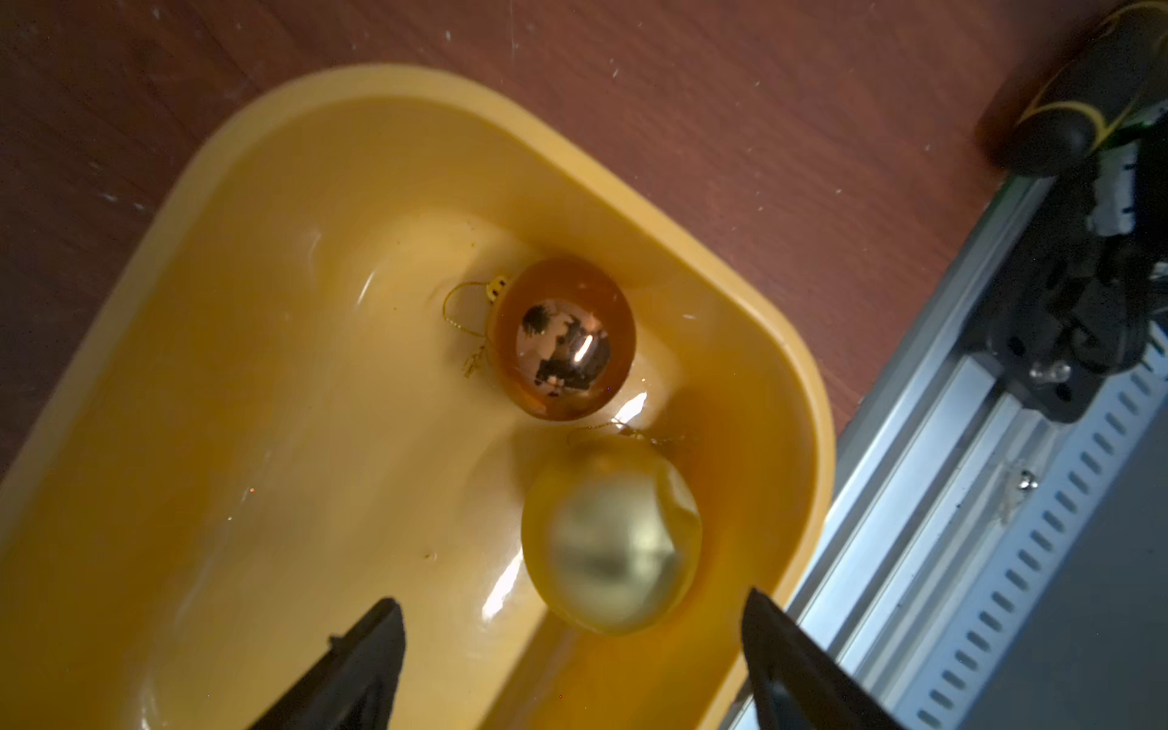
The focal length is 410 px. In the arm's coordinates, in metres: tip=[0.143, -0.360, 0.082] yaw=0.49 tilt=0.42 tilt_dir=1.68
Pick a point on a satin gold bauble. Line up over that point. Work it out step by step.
Satin gold bauble: pixel (610, 510)
Going straight down, the gripper lands at: (561, 554)
Error right in the image ≈ 0.014 m
Error up in the image ≈ 0.012 m
Image right, in the arm's axes = (cos(yaw), sin(yaw)) = (cos(0.49), sin(0.49)) = (0.882, 0.471)
Image up, in the arm's axes = (-sin(yaw), cos(yaw)) = (-0.471, 0.882)
Move = error right * image right + error up * image up = 0.014 * (0.882, 0.471) + 0.012 * (-0.471, 0.882) = (0.007, 0.017) m
New position = tip + move = (0.143, -0.360) + (0.007, 0.017) = (0.150, -0.343) m
Length of the move = sqrt(0.007^2 + 0.017^2) = 0.018 m
Lined up before the move (within 0.02 m)? 0.018 < 0.02, so yes
